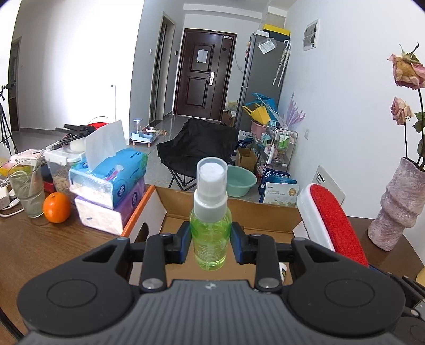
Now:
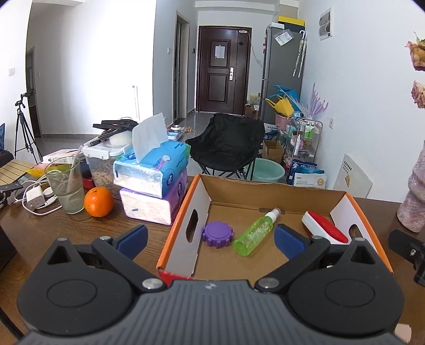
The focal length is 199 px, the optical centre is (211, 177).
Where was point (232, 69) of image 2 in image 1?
[212, 74]
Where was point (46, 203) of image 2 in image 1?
[10, 205]
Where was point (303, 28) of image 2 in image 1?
[288, 37]
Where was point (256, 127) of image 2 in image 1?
[230, 135]
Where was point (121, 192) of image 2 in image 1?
[76, 199]
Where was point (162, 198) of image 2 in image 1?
[113, 209]
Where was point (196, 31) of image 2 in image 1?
[181, 34]
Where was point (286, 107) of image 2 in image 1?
[263, 115]
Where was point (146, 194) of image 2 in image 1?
[98, 204]
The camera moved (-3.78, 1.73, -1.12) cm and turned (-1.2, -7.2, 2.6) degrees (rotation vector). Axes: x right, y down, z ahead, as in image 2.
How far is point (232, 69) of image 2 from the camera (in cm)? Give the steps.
In image 1: (212, 74)
Lens distortion: too large to triangulate
Estimated depth ≈ 397.4 cm
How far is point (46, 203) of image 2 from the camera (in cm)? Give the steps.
In image 1: (10, 205)
Lens distortion: too large to triangulate
Estimated depth ≈ 35.6 cm
